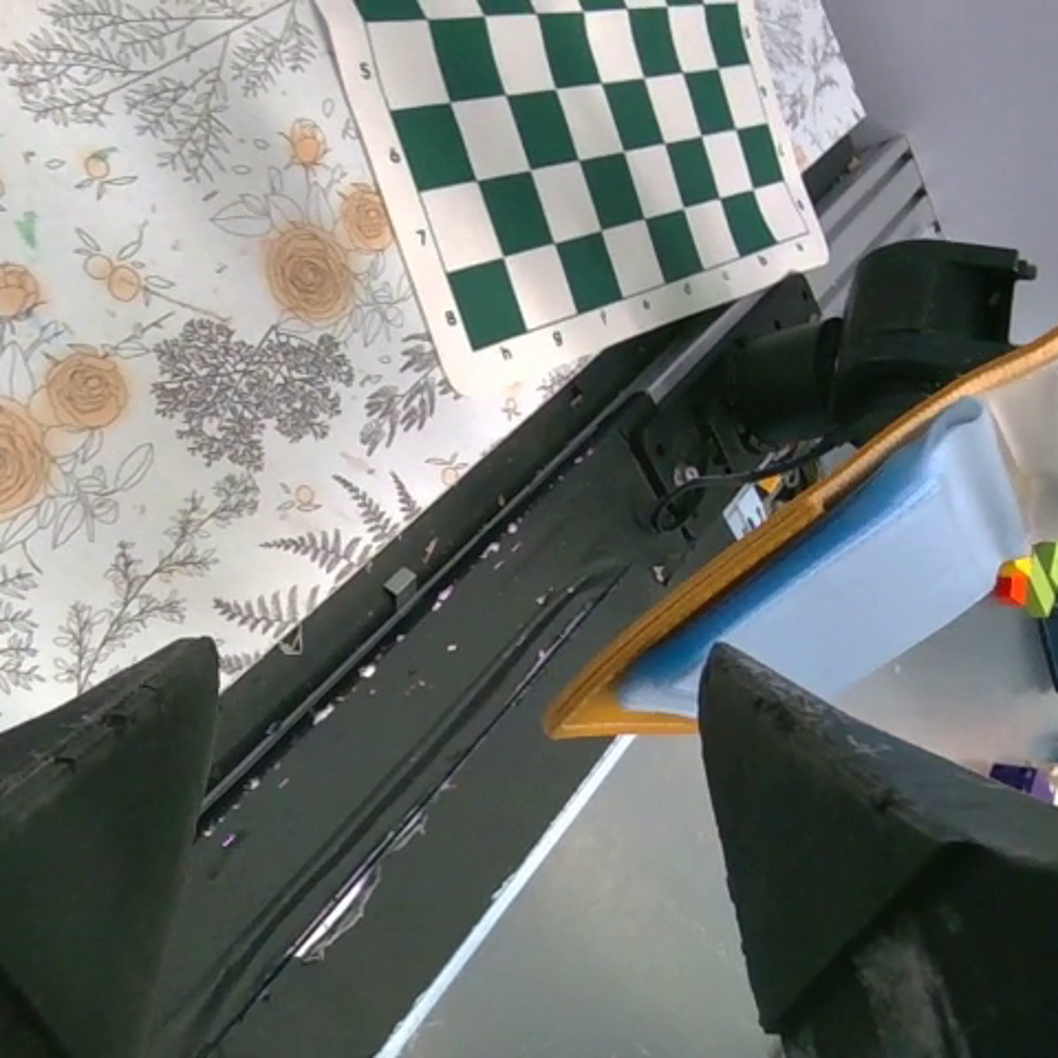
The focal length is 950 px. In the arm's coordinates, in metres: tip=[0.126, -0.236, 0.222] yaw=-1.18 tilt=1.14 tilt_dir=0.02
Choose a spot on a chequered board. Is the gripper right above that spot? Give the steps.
Chequered board: pixel (567, 122)
Spot straight below the gripper: (65, 660)
Error right in the image ≈ 0.229 m
Error up in the image ≈ 0.275 m
Image right, in the arm's axes = (cos(yaw), sin(yaw)) = (cos(-1.18), sin(-1.18)) = (0.381, -0.925)
Image up, in the arm's axes = (-sin(yaw), cos(yaw)) = (0.925, 0.381)
Move = error right × image right + error up × image up = 0.229 × (0.381, -0.925) + 0.275 × (0.925, 0.381) = (0.342, -0.107) m
New position = tip + move = (0.126, -0.236) + (0.342, -0.107) = (0.468, -0.343) m
Length of the move = √(0.342² + (-0.107)²) = 0.358 m
Lined up (within 0.02 m)? 0.358 ≥ 0.02, so no
